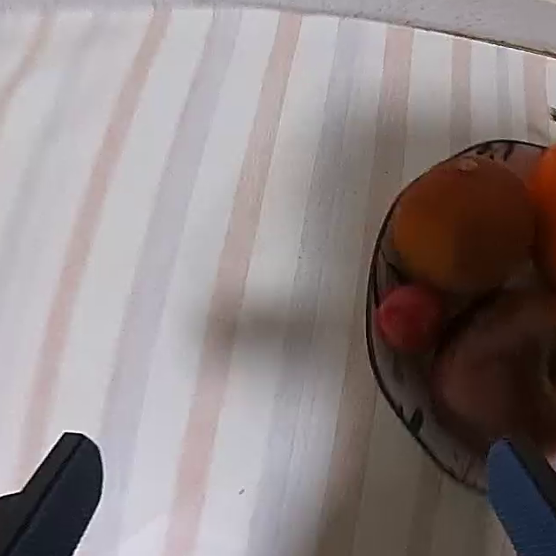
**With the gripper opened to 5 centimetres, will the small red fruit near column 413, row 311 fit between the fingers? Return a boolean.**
True

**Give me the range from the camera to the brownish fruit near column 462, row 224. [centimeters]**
18.0 centimetres

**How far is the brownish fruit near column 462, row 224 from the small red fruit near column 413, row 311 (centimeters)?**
3.7 centimetres

